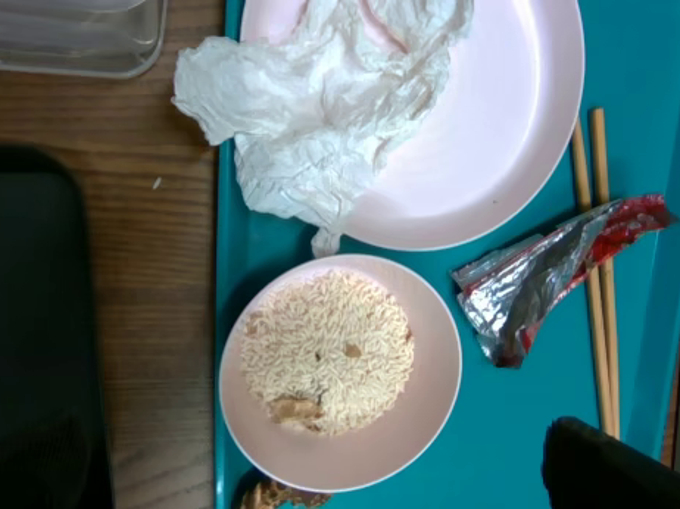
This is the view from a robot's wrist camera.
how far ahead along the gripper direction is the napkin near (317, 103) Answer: 7 in
